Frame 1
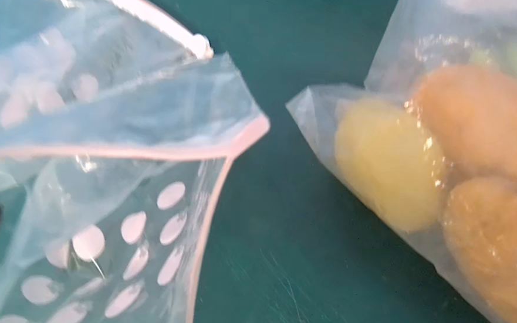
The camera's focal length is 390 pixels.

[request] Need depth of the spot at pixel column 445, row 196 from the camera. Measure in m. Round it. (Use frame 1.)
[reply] approximately 0.23 m
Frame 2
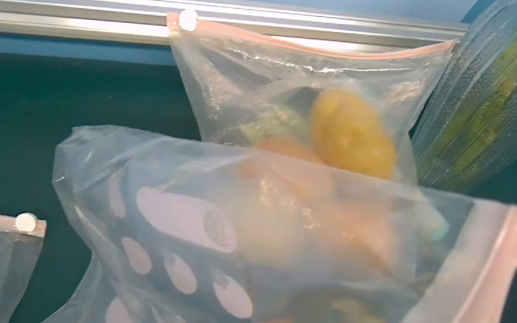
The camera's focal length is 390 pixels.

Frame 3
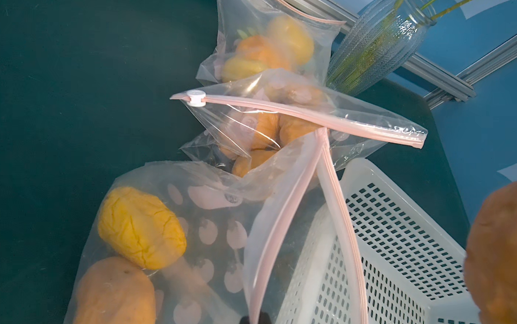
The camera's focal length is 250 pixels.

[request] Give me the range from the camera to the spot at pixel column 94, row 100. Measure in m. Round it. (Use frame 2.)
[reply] approximately 0.41 m
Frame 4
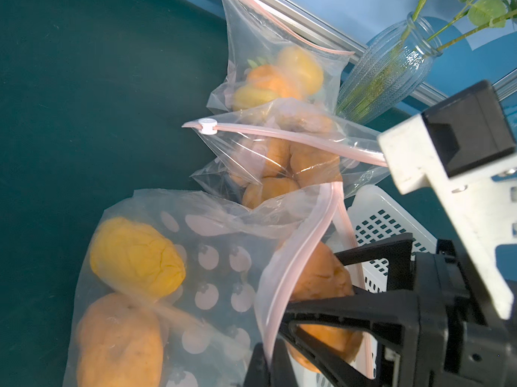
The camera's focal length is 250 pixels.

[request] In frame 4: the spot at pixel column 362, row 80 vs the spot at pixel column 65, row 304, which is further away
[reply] the spot at pixel column 362, row 80
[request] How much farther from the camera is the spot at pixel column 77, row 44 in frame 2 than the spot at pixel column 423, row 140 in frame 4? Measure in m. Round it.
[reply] 0.33 m
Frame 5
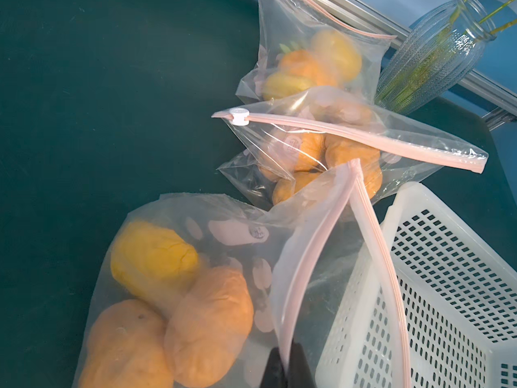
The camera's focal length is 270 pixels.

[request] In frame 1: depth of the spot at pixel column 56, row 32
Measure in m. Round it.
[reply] approximately 0.37 m
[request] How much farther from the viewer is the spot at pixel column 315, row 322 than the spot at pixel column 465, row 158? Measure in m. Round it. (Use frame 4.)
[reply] approximately 0.03 m
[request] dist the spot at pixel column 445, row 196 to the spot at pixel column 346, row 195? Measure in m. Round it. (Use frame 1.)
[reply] approximately 0.08 m
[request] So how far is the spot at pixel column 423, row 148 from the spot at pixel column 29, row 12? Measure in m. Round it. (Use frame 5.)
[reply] approximately 0.41 m
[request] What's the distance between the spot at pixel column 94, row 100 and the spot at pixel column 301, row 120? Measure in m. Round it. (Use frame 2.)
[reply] approximately 0.21 m
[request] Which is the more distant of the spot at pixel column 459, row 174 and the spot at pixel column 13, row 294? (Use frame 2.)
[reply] the spot at pixel column 459, row 174
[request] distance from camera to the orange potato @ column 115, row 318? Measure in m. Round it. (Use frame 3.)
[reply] approximately 0.17 m
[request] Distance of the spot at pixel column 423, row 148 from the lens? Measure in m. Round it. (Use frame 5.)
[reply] approximately 0.22 m
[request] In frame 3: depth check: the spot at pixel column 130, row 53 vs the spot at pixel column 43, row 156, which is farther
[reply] the spot at pixel column 130, row 53
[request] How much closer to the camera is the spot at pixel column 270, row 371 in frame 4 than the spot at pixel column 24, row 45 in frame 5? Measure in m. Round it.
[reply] 0.22 m
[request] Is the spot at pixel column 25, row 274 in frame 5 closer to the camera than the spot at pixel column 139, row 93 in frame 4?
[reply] yes
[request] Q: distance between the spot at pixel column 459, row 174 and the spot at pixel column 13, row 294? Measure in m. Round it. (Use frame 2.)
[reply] approximately 0.39 m
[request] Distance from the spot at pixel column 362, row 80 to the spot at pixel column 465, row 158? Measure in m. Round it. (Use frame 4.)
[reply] approximately 0.37 m
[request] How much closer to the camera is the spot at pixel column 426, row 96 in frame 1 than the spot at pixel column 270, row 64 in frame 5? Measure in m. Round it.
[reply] 0.11 m
